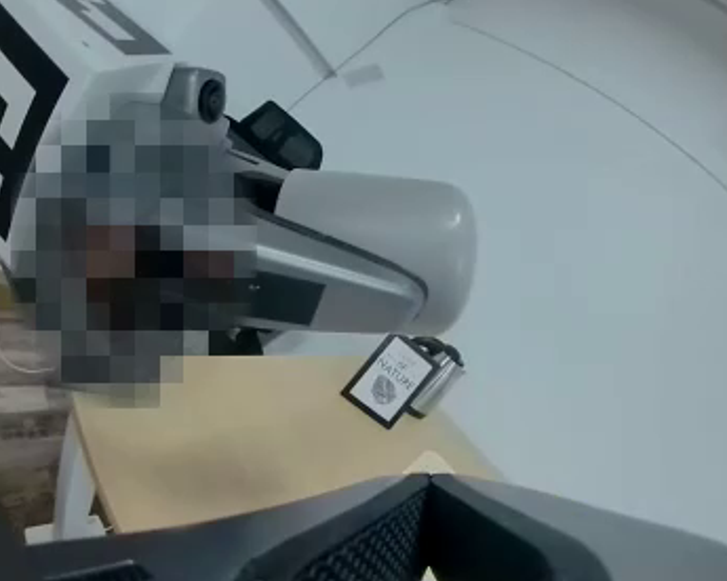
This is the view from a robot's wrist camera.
<question>How far does the camera sit from point x=395, y=163? Tell me briefly.</question>
<answer>That's 135.2 centimeters.</answer>
<question>Estimate the distance between the camera and point x=679, y=413. Tell me briefly.</question>
<answer>69.8 centimeters or so.</answer>
<question>Can you measure point x=454, y=367 to point x=660, y=95? Tell me briefly.</question>
<answer>It comes to 142.7 centimeters.</answer>
<question>Which of these is closer to the viewer: point x=515, y=114 or point x=454, y=367? Tell me briefly.</question>
<answer>Point x=454, y=367 is closer.</answer>
<question>If I'm looking through this camera, how far away is point x=534, y=213? Tell me briefly.</question>
<answer>Around 105.9 centimeters.</answer>
<question>Would you say point x=605, y=146 lies more than 50 centimeters from where the camera is?</question>
<answer>yes</answer>
<question>How far does point x=660, y=95 lie from the point of view of this shot? Tell me briefly.</question>
<answer>The depth is 87.5 centimeters.</answer>
